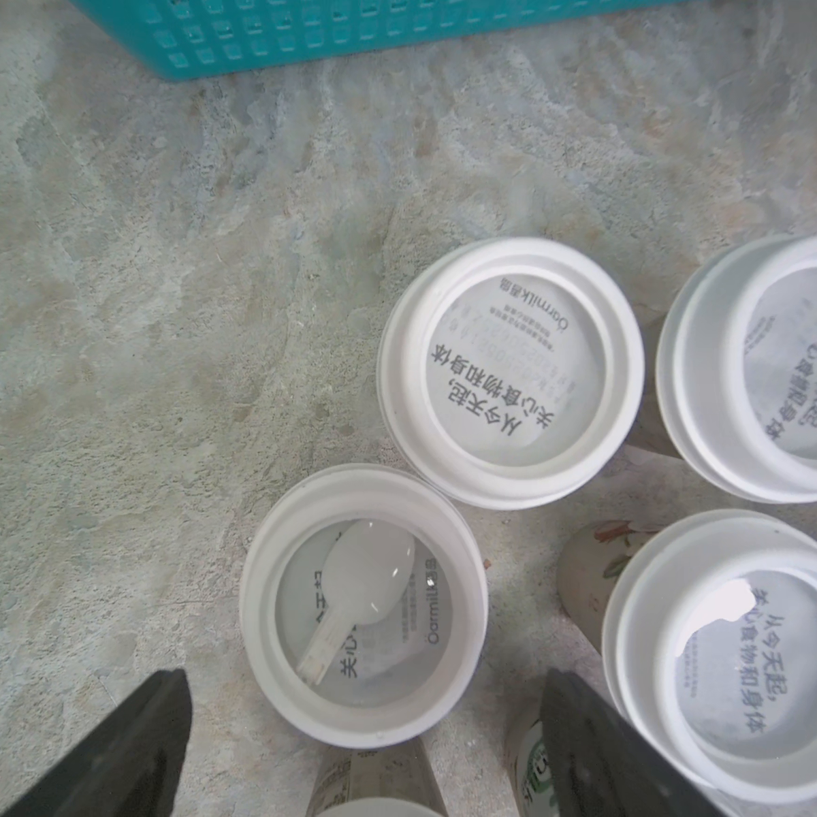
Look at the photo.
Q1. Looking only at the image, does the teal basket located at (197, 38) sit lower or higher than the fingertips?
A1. higher

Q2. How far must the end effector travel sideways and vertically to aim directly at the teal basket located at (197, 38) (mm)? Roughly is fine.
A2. left by 61 millimetres and up by 129 millimetres

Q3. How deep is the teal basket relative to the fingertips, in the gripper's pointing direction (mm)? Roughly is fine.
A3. 140 millimetres

